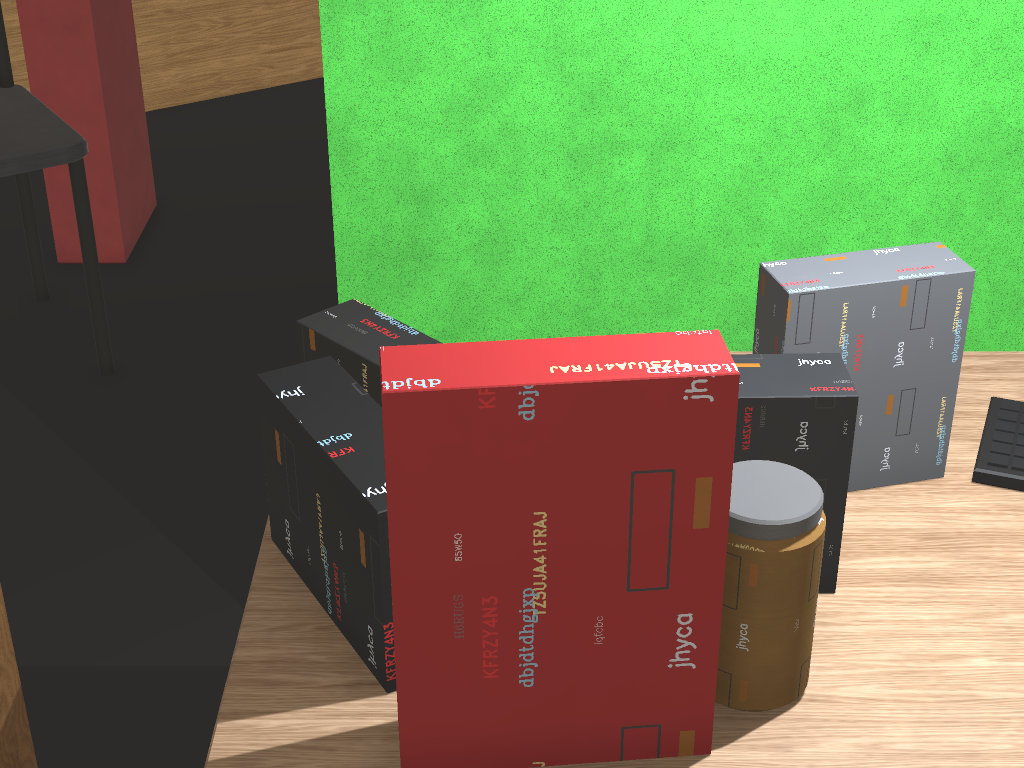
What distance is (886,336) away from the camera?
3.934ft

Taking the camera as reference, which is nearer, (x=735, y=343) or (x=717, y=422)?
(x=717, y=422)

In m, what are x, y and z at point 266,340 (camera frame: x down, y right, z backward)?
(-0.086, -0.485, -3.076)

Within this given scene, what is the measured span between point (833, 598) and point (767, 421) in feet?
0.525

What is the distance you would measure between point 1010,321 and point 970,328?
0.150 ft

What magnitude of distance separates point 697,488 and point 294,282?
2.495m

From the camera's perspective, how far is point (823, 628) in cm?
111.0

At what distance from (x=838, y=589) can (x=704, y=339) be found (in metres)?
0.336

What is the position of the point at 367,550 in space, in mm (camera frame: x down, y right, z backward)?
(108, -94, -1012)

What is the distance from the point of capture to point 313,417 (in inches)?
42.59

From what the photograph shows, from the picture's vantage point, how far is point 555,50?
1649 millimetres

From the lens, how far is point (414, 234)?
69.03 inches

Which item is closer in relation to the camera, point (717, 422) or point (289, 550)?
point (717, 422)

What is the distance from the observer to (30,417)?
9.241 ft

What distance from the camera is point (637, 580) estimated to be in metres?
0.924

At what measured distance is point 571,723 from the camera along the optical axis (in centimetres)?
97.2

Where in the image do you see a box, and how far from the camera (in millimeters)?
[880,345], 1202 millimeters

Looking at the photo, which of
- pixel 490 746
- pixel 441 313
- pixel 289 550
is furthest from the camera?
pixel 441 313
